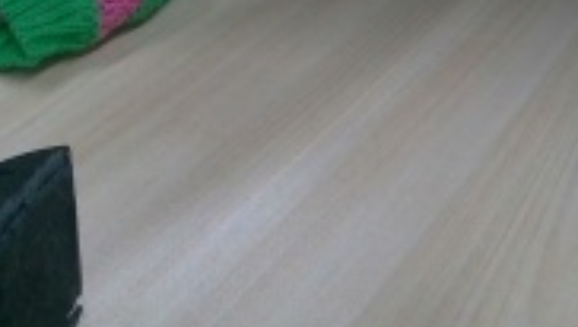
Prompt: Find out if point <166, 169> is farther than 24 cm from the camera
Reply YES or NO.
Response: NO.

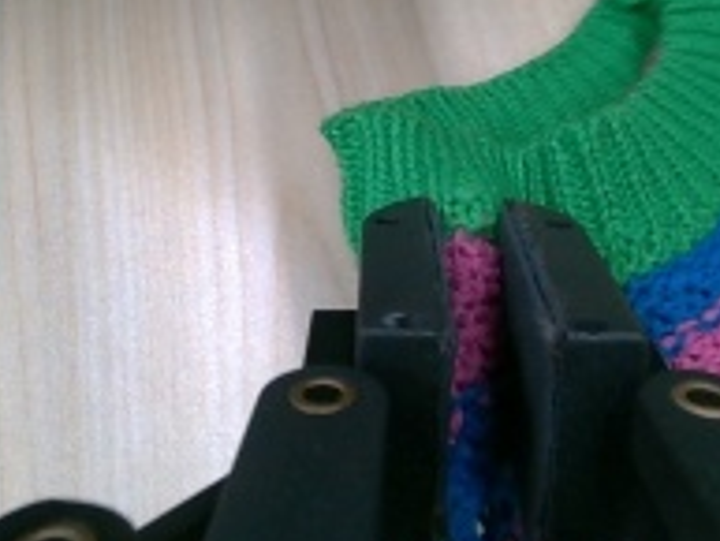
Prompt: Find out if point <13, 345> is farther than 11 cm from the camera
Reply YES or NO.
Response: YES.

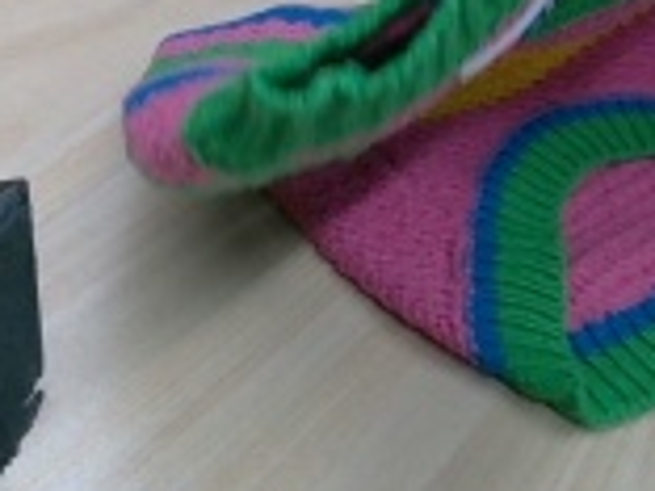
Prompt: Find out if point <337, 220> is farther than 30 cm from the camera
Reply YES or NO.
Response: NO.

